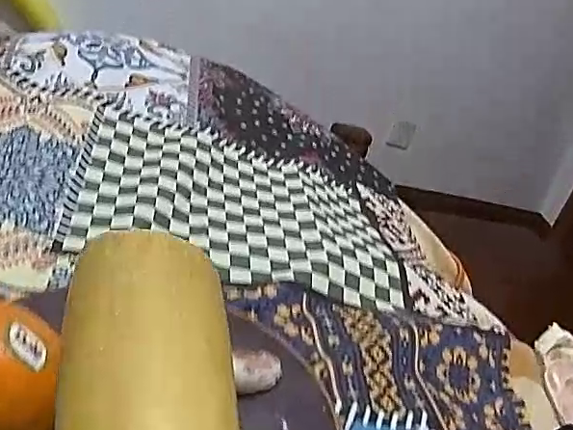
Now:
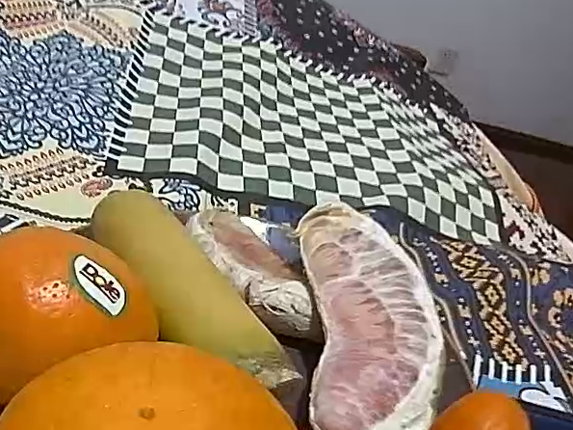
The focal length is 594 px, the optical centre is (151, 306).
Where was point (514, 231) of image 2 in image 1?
[419, 297]
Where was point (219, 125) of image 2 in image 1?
[151, 211]
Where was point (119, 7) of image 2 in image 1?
[74, 103]
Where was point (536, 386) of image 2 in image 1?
out of view
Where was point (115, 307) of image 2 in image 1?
[38, 365]
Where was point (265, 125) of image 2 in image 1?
[193, 210]
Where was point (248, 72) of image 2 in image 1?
[184, 161]
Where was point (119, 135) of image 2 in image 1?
[66, 219]
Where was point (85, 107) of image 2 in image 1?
[38, 194]
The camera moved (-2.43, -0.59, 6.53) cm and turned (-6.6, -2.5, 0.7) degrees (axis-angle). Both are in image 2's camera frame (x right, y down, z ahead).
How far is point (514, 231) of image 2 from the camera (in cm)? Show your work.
Match in image 1: (419, 297)
Lens distortion: too large to triangulate
Estimated depth ≈ 35.9 cm
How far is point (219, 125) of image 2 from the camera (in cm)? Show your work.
Match in image 1: (151, 211)
Lens distortion: too large to triangulate
Estimated depth ≈ 35.0 cm
